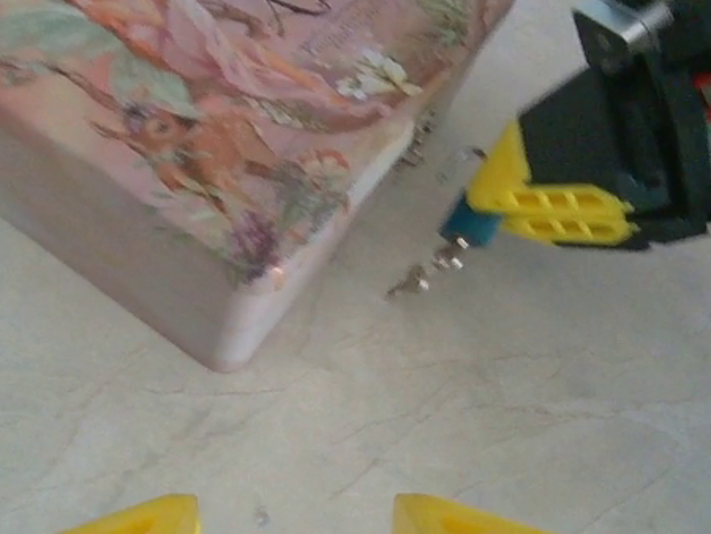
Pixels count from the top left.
What's the depth to the point at <174, 81>? Tell me briefly.
9.1 in.
In the actual world, the point at <517, 90> is how far from the point at <174, 81>? Tell me briefly.
Around 11.0 in.
Tell me which of the point at <312, 424> and the point at <70, 477> sits nearer to the lens. Tell me briefly.
The point at <70, 477> is closer.
How far is the point at <582, 203> to the point at <70, 477>? Tell me briefly.
I'd say 8.8 in.
